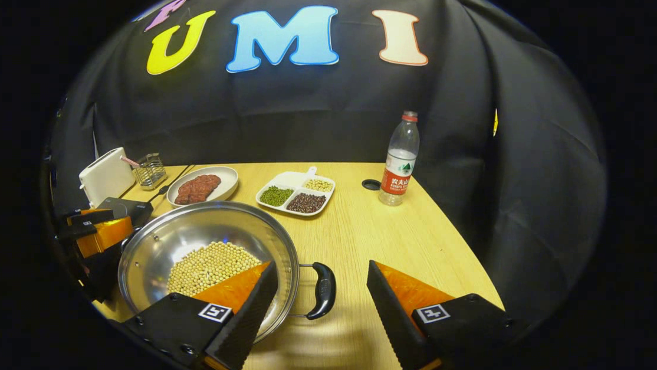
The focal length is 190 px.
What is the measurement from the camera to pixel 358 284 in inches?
9.17

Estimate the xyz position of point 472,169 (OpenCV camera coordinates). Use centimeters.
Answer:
(56.7, -7.0, 58.6)

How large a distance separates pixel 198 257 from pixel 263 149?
0.46 metres

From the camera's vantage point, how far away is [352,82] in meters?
0.51

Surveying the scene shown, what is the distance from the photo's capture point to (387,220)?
36.6cm

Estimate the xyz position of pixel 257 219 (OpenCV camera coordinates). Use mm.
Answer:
(-102, 56, 256)

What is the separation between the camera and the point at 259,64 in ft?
1.47

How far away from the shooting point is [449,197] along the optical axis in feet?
2.19

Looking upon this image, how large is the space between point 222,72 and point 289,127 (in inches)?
13.15

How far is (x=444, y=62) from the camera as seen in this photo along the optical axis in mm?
435

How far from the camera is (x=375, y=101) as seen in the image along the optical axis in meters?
0.54

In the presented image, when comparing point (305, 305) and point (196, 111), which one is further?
point (196, 111)

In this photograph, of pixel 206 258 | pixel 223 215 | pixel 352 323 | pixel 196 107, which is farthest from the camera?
pixel 196 107

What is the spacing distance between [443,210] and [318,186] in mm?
585

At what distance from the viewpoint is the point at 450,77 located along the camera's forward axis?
0.46 meters

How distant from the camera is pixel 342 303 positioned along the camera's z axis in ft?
0.67

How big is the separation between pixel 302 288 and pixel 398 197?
0.29m

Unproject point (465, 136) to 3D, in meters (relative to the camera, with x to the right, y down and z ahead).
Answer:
(0.509, -0.207, 0.547)

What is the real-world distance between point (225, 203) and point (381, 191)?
1.053ft

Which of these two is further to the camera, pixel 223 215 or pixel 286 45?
pixel 286 45

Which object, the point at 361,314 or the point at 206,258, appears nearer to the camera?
the point at 361,314

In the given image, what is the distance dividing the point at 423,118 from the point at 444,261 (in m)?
0.52

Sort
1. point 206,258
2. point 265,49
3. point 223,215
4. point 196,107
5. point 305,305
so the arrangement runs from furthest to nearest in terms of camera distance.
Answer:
point 196,107
point 265,49
point 223,215
point 206,258
point 305,305
